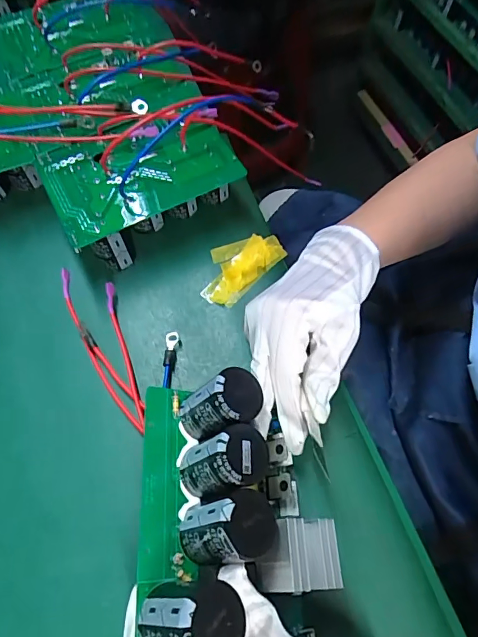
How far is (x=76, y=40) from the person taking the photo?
0.46 m

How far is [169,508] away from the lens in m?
0.27

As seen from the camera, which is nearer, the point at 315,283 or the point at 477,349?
the point at 315,283

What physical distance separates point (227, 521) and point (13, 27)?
20.77 inches

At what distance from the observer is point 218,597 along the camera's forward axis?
0.21m

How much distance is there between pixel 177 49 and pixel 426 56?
937mm

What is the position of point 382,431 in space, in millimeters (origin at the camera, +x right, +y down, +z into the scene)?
(140, 110, 426)

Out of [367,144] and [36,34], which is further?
[367,144]

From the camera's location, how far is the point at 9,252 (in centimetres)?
41.5

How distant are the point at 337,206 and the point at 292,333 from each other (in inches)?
13.68

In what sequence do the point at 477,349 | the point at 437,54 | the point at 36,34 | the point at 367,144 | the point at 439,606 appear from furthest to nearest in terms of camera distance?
the point at 367,144 > the point at 437,54 > the point at 36,34 > the point at 477,349 > the point at 439,606

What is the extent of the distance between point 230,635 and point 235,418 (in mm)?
103

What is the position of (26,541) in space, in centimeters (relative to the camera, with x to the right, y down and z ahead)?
(-15.1, 15.9, 31.5)

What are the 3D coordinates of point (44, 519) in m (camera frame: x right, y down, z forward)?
(-0.141, 0.146, 0.320)

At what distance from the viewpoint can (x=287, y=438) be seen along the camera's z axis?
29.4 cm

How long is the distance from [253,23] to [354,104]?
0.59 meters

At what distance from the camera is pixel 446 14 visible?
96.1 cm

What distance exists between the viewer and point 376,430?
42.7 centimetres

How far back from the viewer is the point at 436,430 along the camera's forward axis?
0.39 metres

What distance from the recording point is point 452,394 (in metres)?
0.39

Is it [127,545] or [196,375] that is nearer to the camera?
[127,545]

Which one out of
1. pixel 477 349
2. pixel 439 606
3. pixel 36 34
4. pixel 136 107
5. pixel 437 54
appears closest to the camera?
pixel 439 606

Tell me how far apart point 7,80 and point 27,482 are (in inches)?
14.95
